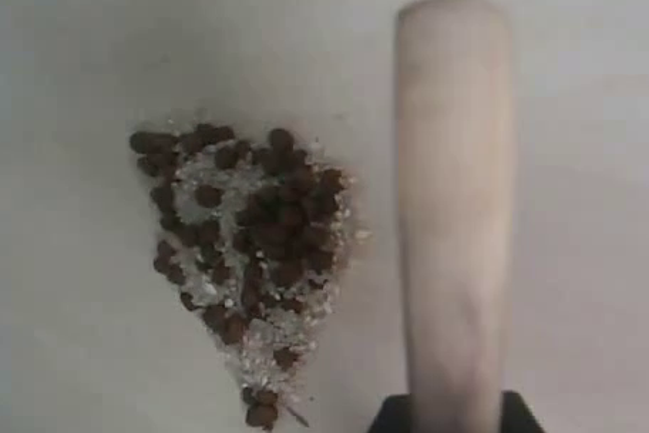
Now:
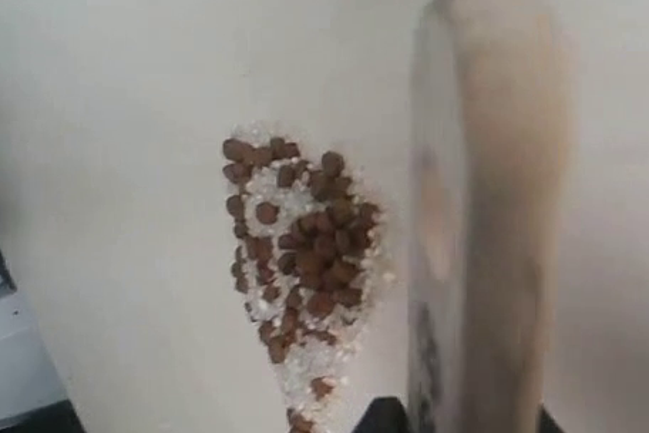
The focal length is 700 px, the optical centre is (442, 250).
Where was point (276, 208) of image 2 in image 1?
[219, 190]
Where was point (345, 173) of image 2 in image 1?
[297, 146]
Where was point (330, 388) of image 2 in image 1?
[299, 355]
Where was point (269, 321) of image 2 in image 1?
[219, 303]
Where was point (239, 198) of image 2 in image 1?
[168, 188]
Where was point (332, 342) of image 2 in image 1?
[299, 309]
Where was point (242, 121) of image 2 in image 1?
[151, 115]
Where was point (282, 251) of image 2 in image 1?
[239, 228]
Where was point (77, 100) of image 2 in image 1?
out of view
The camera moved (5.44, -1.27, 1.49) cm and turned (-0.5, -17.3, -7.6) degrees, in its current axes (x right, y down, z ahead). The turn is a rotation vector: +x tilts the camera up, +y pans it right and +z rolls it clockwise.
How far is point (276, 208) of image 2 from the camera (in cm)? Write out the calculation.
Same point in image 1: (219, 190)
Lens distortion: small
With the camera's turn undone = (219, 190) rotated by (0.5, 17.3, 7.6) degrees = (446, 173)
Parallax in x = 446 - 276 = 170 px
Pixels from centre = 446 - 442 = 4 px
Depth = (focal length * move right - pixels from centre * move ahead) / parallax = (700 * 5.44 - 4 * 1.49) / 170 = (3808 - 5.96) / 170 = 3802.04 / 170 = 22.4 cm
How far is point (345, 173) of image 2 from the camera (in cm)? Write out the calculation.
Same point in image 1: (297, 146)
Lens distortion: small
With the camera's turn undone = (297, 146) rotated by (0.5, 17.3, 7.6) degrees = (525, 137)
Parallax in x = 525 - 345 = 180 px
Pixels from centre = 525 - 442 = 83 px
Depth = (focal length * move right - pixels from centre * move ahead) / parallax = (700 * 5.44 - 83 * 1.49) / 180 = (3808 - 123.67) / 180 = 3684.33 / 180 = 20.5 cm
